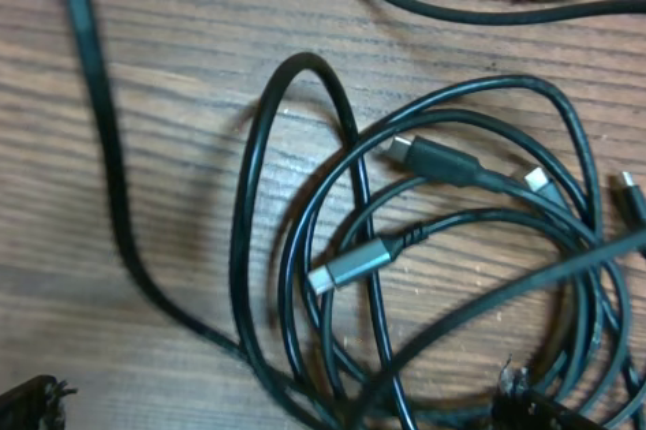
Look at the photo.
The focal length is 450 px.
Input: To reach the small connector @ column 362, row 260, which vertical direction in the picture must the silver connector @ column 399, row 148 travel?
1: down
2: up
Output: 1
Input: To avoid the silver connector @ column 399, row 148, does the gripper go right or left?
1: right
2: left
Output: 2
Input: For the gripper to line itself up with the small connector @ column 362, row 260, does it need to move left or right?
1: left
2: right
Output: 2
